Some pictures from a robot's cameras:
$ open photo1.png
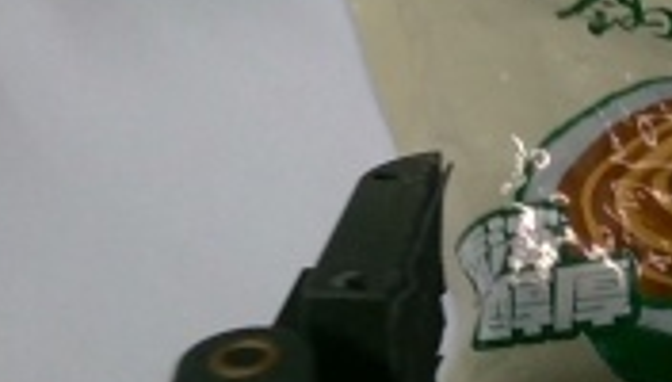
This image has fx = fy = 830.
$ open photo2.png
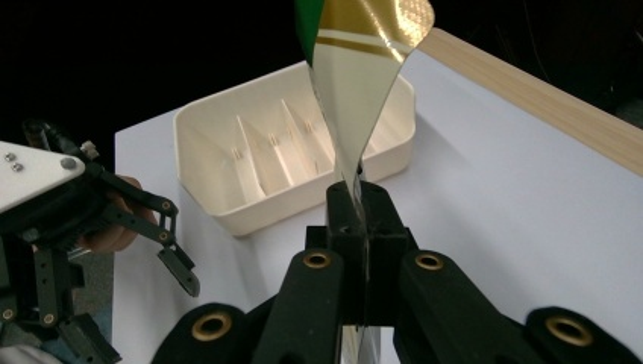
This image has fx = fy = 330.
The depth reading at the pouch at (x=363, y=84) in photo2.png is 7.9 cm.
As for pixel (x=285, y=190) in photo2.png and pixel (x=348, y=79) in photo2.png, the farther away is pixel (x=285, y=190) in photo2.png.
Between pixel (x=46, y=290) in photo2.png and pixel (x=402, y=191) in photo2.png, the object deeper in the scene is pixel (x=402, y=191) in photo2.png.
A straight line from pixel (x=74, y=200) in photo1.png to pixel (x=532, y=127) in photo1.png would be 10.0 cm long.
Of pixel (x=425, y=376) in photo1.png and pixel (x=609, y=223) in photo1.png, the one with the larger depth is pixel (x=609, y=223) in photo1.png.
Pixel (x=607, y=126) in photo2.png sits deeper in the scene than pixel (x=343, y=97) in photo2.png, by 30.3 cm.
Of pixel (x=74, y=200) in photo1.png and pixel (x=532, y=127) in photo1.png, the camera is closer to pixel (x=532, y=127) in photo1.png.
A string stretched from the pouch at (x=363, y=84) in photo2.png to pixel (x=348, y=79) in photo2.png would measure 0.4 cm.
